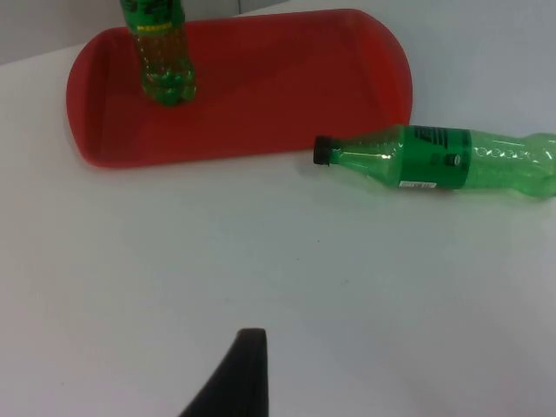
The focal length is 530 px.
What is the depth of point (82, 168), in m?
0.552
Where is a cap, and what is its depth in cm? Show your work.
Pixel: (323, 143)
Endpoints: (321, 164), (324, 136)
Size in the image = sqrt((324 - 321)**2 + (164 - 136)**2) = 28 px
True size ~ 2.8 cm
Depth = focal length * true size / size in the image = 530 * 2.8 / 28 = 53.0 cm
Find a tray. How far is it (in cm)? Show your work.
Pixel: (288, 78)
Endpoints: (67, 102), (409, 71)
Size in the image = sqrt((409 - 67)**2 + (102 - 71)**2) = 343 px
True size ~ 37.9 cm
Depth = focal length * true size / size in the image = 530 * 37.9 / 343 = 58.6 cm
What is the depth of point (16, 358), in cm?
41.9
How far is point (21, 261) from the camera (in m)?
0.478
